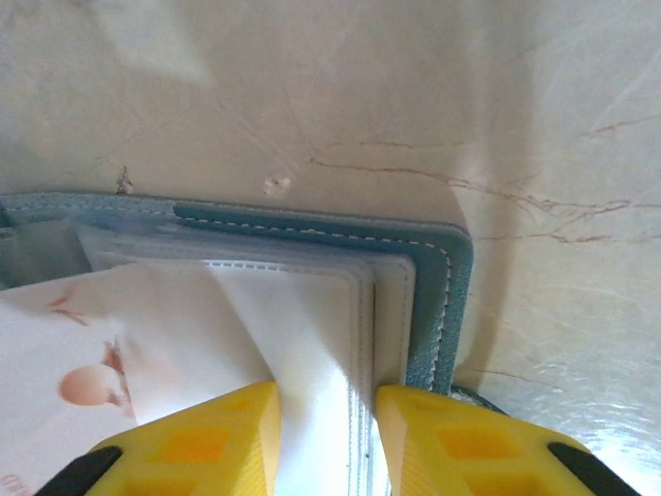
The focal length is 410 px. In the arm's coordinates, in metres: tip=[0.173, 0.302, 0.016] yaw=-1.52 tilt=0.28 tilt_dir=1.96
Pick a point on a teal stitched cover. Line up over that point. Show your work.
Teal stitched cover: pixel (446, 289)
Where the gripper would land: (332, 402)
Offset right in the picture ≈ 0.021 m
Offset up in the picture ≈ 0.033 m
Picture right, in the arm's axes = (cos(yaw), sin(yaw)) = (cos(-1.52), sin(-1.52)) = (0.051, -0.999)
Picture up, in the arm's axes = (-sin(yaw), cos(yaw)) = (0.999, 0.051)
Move = offset right × picture right + offset up × picture up = 0.021 × (0.051, -0.999) + 0.033 × (0.999, 0.051) = (0.034, -0.019) m
Goal = tip + move = (0.173, 0.302) + (0.034, -0.019) = (0.207, 0.283) m
Distance to move = √(0.034² + (-0.019)²) = 0.039 m
Lined up to begin with (within 0.02 m)? 0.039 ≥ 0.02, so no
